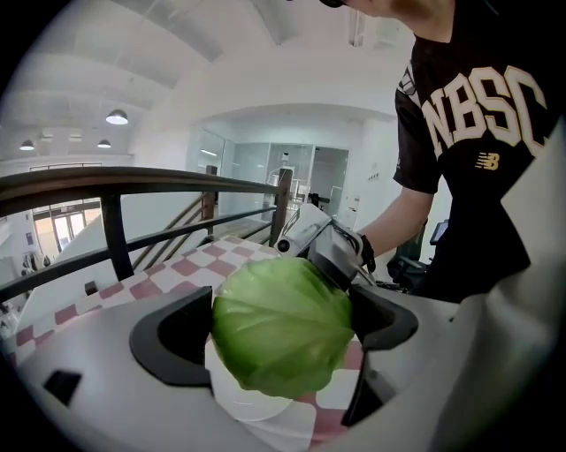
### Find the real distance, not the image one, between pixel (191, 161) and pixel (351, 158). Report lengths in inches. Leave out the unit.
158.2

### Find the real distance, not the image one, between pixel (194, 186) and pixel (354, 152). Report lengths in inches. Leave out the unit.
146.5

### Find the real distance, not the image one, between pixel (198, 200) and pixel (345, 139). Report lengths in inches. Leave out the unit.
145.0

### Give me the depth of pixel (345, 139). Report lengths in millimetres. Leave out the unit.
2936

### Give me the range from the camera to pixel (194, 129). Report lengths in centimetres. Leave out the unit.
247.7

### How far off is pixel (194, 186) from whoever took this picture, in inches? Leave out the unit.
19.1

